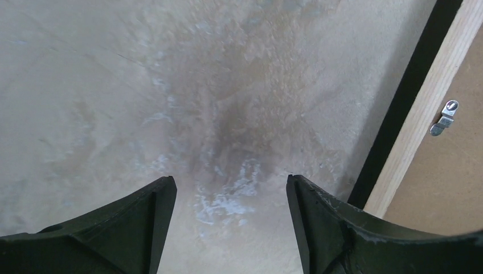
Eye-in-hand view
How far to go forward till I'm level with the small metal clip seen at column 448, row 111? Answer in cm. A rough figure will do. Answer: 3 cm.
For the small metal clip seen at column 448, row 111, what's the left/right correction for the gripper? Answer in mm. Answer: Right: 136 mm.
